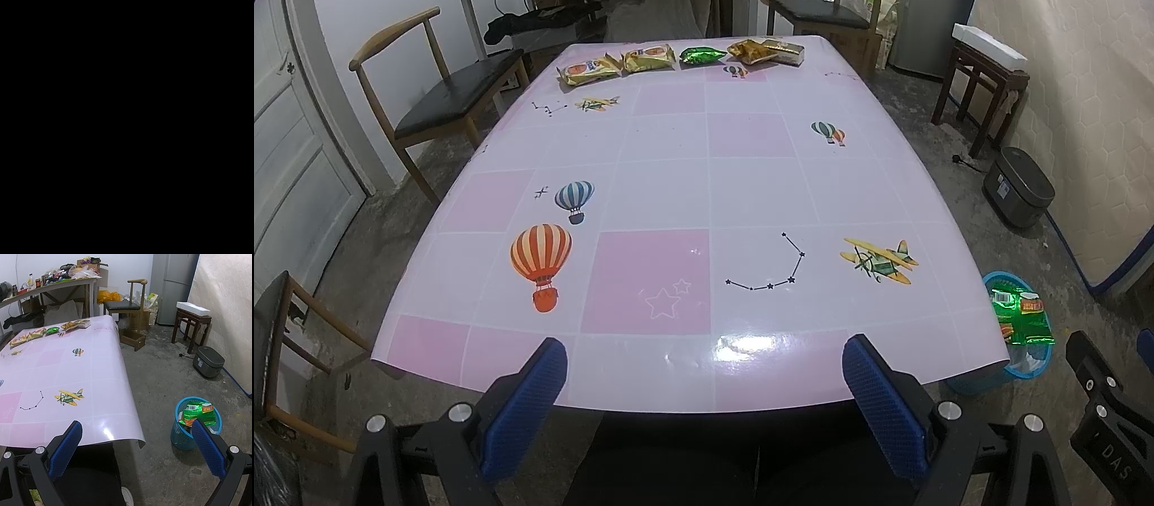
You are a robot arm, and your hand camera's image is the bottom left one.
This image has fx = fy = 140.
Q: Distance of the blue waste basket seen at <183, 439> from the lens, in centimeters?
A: Its depth is about 54.5 centimeters.
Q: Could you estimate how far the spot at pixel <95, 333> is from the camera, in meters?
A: Close to 0.538 meters.
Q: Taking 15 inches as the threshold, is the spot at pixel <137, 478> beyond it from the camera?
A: yes
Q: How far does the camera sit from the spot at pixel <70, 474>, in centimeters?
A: Somewhere near 20.0 centimeters.
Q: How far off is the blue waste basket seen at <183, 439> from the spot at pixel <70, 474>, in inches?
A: I get 20.5 inches.
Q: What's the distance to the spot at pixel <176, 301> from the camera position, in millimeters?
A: It's about 1723 millimeters away.
